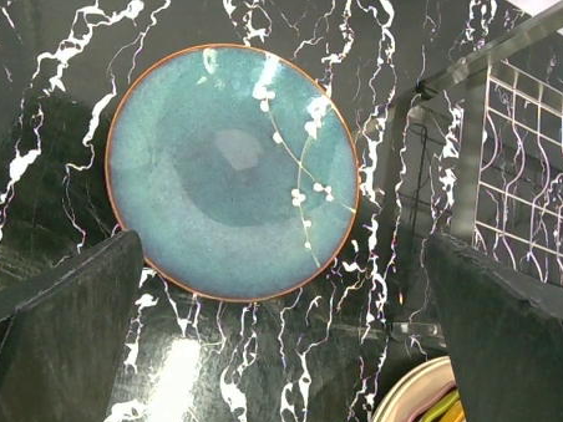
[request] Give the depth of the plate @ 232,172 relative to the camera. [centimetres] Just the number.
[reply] 41.3
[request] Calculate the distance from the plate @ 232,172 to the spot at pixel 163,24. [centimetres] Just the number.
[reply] 14.5
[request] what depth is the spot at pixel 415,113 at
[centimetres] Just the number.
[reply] 51.3
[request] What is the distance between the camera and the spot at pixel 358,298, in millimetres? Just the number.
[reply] 450
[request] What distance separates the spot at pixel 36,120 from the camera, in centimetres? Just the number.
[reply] 36.8
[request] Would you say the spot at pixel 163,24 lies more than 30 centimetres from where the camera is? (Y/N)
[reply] Y
